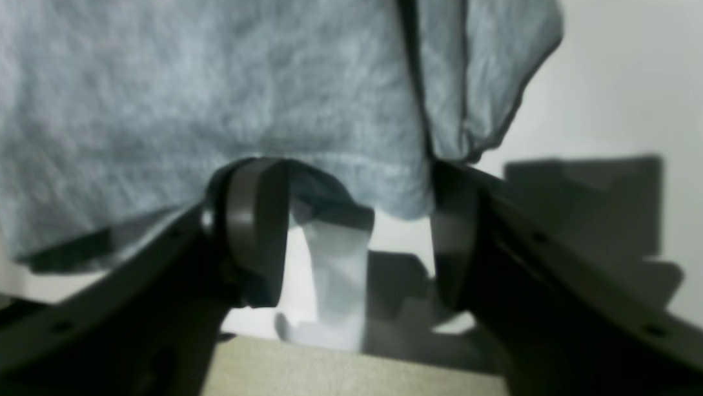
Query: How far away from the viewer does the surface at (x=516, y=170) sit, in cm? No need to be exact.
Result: 12 cm
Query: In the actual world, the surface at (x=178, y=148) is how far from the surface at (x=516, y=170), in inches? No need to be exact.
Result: 5 in
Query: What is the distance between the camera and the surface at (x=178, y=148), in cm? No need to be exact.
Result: 12 cm
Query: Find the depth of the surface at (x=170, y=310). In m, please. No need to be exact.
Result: 0.07 m
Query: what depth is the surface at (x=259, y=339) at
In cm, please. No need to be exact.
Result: 16 cm
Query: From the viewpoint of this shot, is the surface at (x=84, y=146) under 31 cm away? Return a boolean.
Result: true
